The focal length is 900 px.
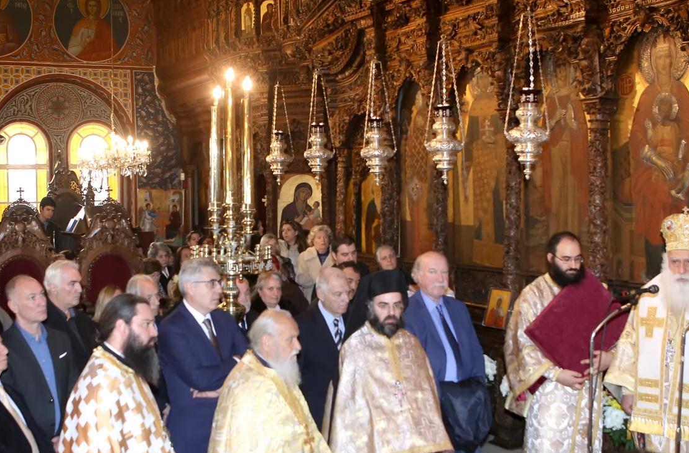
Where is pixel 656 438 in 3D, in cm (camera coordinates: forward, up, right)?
(469, -112, 166)

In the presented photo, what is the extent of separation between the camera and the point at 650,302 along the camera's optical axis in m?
4.77

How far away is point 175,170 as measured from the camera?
21.5 metres

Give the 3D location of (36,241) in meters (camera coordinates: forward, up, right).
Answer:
(8.31, -0.14, -2.85)

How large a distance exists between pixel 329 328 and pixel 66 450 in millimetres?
2165

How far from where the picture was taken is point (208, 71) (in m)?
18.5

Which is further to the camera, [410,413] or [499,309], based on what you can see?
[499,309]

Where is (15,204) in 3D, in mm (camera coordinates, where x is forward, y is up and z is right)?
(8910, 217, -3257)

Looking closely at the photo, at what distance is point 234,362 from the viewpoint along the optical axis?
4.55 meters

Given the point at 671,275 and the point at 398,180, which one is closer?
the point at 671,275

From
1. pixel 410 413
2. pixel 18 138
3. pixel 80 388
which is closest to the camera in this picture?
pixel 80 388

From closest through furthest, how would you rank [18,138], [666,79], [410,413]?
[410,413] → [666,79] → [18,138]

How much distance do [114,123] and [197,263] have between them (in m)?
17.5

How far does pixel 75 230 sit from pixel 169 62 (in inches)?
392

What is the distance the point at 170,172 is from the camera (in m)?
21.5

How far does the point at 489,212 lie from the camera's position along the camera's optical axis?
30.1 feet

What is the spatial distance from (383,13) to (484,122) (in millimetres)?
1920

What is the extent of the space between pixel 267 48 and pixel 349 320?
11842 mm

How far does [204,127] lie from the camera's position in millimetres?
19700

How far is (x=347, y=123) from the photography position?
1132cm

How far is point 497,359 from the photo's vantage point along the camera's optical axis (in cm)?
743

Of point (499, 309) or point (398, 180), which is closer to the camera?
point (499, 309)

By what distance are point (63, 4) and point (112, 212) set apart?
13.4 m
